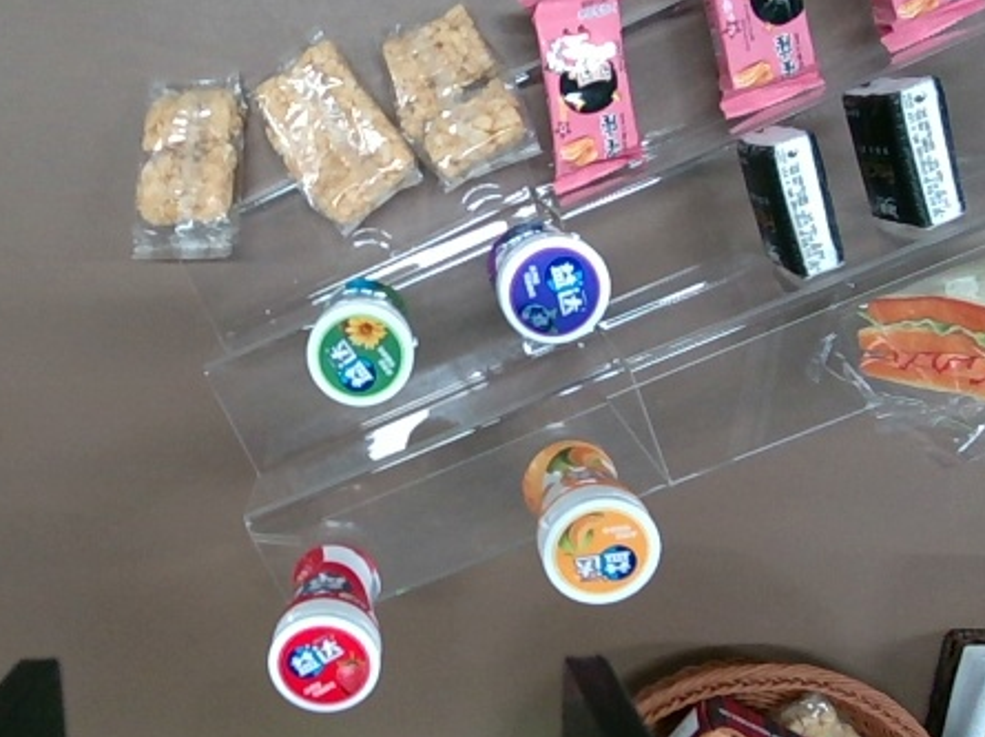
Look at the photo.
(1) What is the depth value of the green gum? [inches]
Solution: 17.2
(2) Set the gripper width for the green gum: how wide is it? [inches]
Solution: 2.3
